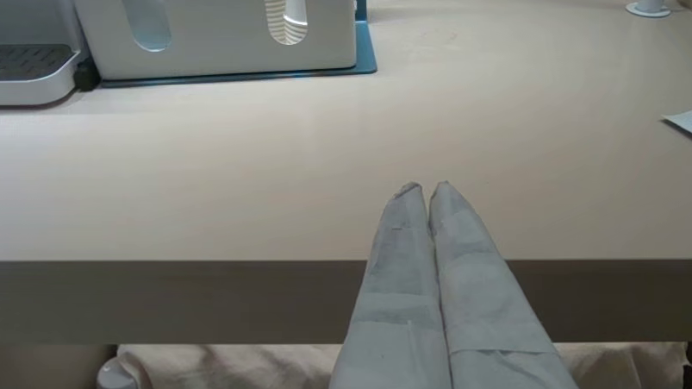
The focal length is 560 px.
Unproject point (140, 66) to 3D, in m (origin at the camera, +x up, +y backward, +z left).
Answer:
(0.133, -0.615, 0.216)

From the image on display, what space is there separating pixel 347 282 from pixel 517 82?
0.33m

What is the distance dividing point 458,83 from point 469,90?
2.1 cm

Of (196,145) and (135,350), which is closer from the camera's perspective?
(196,145)

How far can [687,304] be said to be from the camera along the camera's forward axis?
1.313ft

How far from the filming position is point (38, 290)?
1.408ft

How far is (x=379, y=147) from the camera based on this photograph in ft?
1.66

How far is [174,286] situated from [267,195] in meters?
0.10

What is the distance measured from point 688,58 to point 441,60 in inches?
11.21

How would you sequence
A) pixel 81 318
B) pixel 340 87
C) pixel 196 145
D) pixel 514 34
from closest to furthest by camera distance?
pixel 81 318
pixel 196 145
pixel 340 87
pixel 514 34

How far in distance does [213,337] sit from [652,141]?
16.57 inches

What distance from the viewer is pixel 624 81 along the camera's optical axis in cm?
59.3

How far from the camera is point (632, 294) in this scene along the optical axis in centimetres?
39.7

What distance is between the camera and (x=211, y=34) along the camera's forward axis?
1.965 ft

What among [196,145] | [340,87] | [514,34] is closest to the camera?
[196,145]

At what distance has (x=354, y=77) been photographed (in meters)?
0.62

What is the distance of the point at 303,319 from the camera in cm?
43.1

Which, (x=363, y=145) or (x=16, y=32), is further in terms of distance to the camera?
(x=16, y=32)

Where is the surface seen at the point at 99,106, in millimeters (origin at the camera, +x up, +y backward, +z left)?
(88, -590, 248)

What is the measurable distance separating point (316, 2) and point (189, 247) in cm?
30.3

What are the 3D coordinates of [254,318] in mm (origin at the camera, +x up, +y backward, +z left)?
(-97, -434, 71)

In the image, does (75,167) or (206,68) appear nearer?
(75,167)

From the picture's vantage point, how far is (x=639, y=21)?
2.387 ft
